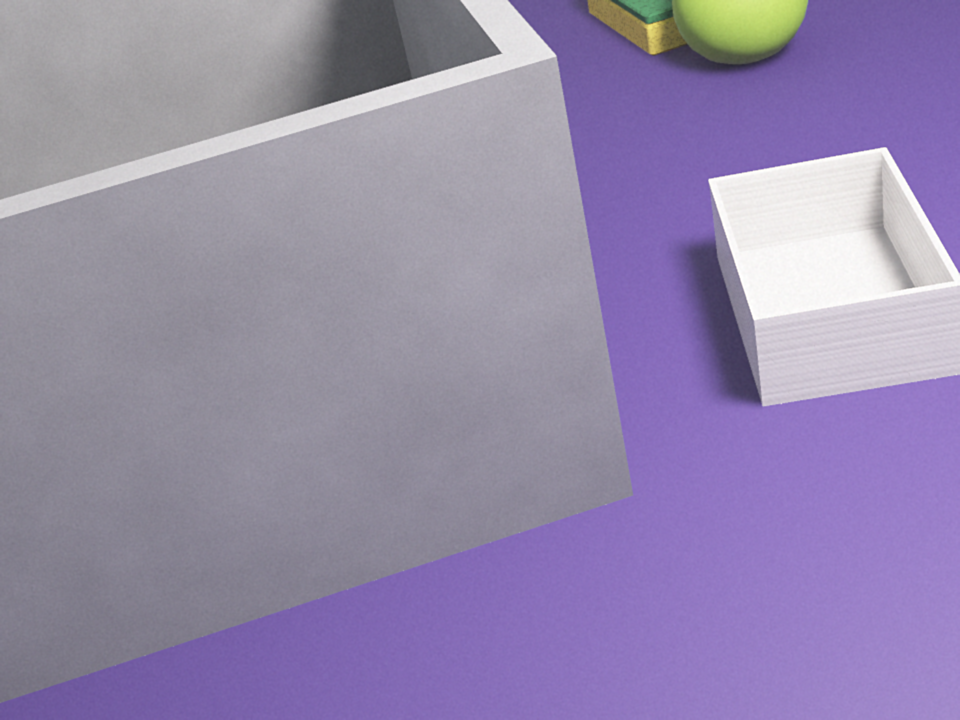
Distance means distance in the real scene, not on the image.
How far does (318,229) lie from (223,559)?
0.12m

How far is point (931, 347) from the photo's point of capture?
19.90 inches

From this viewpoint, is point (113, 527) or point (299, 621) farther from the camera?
point (299, 621)

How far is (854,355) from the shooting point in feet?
1.66

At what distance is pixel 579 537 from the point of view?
48.1 cm

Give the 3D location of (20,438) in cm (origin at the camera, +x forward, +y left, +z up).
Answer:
(41.9, 14.0, -2.4)

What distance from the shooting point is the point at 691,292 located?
59.2 cm

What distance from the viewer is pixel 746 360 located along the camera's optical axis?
545 mm

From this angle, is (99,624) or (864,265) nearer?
(99,624)

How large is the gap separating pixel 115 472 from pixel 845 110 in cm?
43.4

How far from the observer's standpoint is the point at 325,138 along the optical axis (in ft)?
1.29

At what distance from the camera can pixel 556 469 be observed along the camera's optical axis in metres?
0.48

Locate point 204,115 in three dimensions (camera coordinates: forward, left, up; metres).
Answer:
(0.638, 0.128, 0.114)

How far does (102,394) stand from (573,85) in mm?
442

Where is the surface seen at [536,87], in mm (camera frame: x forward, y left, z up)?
(401, -17, 80)

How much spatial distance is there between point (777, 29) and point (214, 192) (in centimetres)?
43.4

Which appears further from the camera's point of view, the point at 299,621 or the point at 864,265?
the point at 864,265

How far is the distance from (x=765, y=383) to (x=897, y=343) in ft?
0.16

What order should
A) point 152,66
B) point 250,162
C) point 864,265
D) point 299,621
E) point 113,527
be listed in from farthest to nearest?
point 152,66 → point 864,265 → point 299,621 → point 113,527 → point 250,162

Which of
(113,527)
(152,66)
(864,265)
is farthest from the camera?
(152,66)

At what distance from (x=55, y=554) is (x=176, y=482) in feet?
0.15

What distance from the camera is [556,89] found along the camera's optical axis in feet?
1.32

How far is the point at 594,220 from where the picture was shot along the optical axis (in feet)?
2.16
